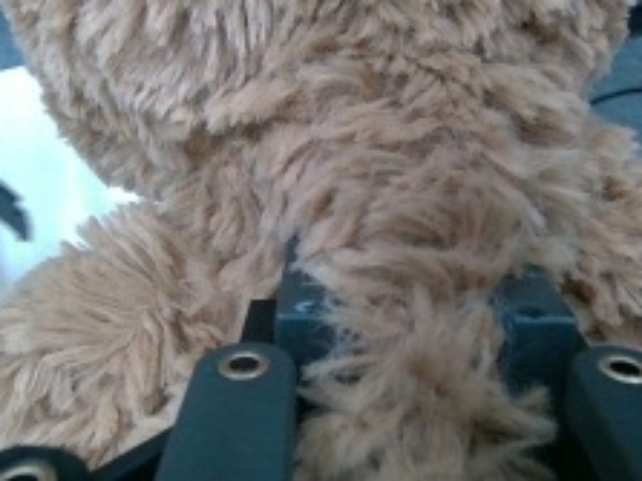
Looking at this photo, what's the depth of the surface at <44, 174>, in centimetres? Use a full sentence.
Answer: The estimated depth of the surface at <44, 174> from the camera is 46.7 cm.
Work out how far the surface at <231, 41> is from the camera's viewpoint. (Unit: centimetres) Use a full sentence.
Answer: The surface at <231, 41> is at a depth of 9.1 cm.
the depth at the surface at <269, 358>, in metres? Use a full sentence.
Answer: Relative to the camera, the surface at <269, 358> sits at a depth of 0.073 m.
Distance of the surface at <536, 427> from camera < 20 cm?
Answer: yes
